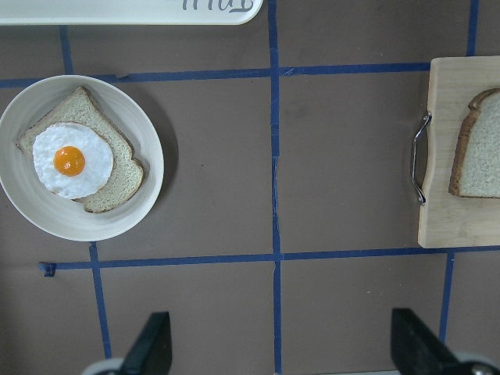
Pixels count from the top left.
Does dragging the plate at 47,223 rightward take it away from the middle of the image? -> No
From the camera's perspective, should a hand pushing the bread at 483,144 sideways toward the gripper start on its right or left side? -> Right
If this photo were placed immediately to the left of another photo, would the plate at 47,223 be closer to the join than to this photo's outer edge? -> No
